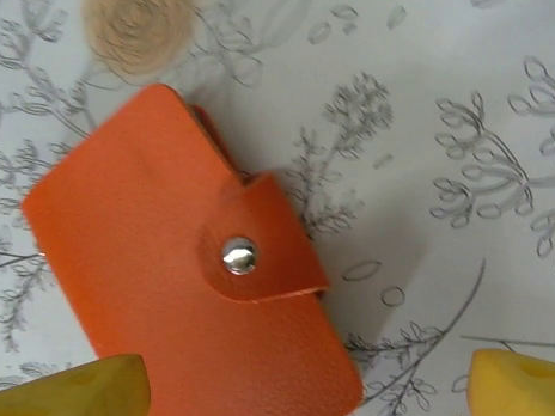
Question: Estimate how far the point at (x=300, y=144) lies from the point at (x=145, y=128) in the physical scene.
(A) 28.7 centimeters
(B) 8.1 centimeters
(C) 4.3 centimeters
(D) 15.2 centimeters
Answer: C

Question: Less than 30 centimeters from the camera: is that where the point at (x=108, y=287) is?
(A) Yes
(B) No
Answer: A

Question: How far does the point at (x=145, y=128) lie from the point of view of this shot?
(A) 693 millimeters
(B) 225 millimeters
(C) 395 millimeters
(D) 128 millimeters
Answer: D

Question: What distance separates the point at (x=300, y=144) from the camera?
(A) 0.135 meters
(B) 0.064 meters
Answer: A

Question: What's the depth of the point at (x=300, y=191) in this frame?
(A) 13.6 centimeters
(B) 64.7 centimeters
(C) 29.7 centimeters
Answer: A

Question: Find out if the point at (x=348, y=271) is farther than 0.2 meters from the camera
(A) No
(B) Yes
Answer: A

